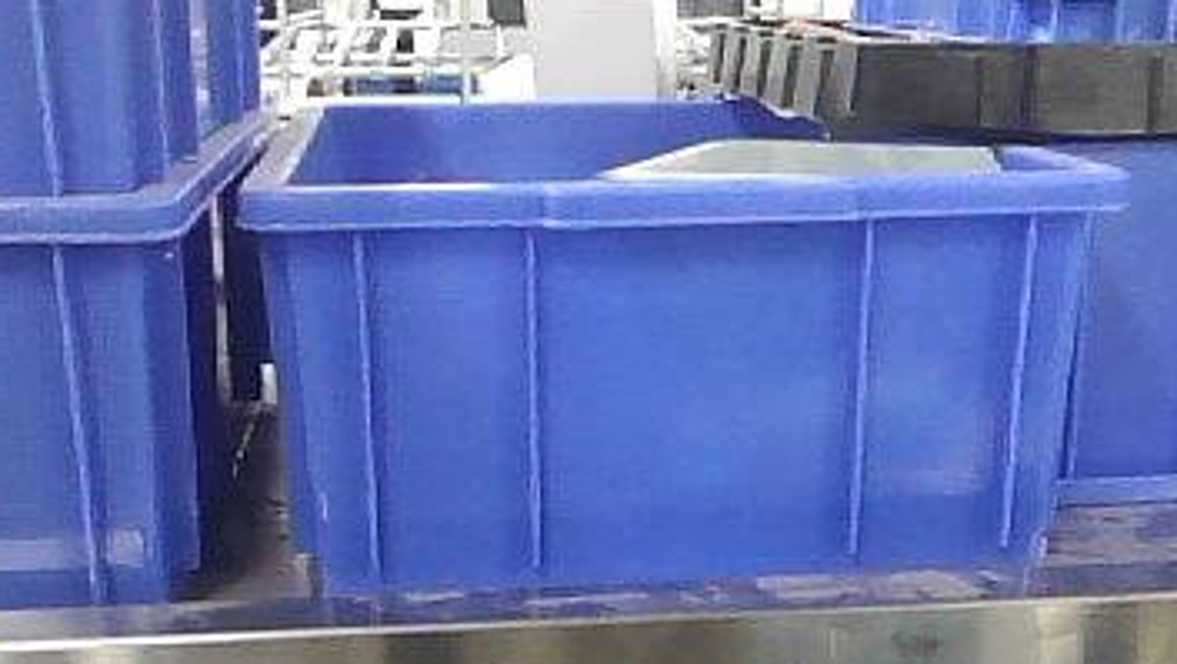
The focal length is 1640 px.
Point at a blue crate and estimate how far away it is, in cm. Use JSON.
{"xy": [555, 378], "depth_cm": 64.1}
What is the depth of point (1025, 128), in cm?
73.9
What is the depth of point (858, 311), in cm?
64.3
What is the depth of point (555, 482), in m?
0.652
